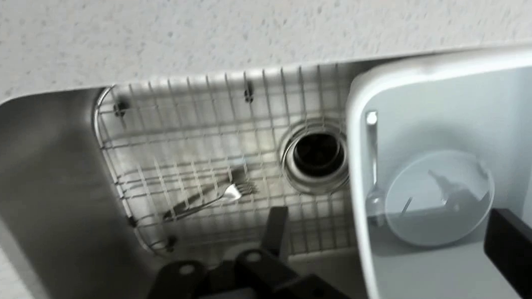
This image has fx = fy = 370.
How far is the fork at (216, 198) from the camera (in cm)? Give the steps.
Actual size ≈ 17.1 cm
Edge pixels: (163, 218), (254, 184)
Size in pixels = √((254 − 163)² + (218 − 184)²) = 97 px
Depth = focal length × actual size / size in pixels = 370 × 17.1 / 97 = 65.2 cm
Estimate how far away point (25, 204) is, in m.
0.413
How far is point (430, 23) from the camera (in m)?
0.323
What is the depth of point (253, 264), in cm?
11.1
